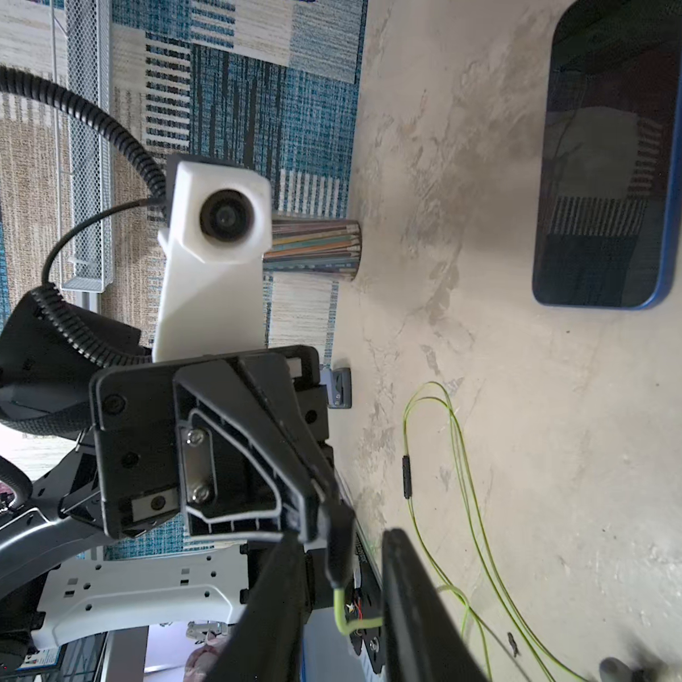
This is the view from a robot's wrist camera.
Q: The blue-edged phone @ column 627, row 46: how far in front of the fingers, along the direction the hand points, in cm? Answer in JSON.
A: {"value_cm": 15.3}
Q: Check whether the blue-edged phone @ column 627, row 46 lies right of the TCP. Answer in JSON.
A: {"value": true}
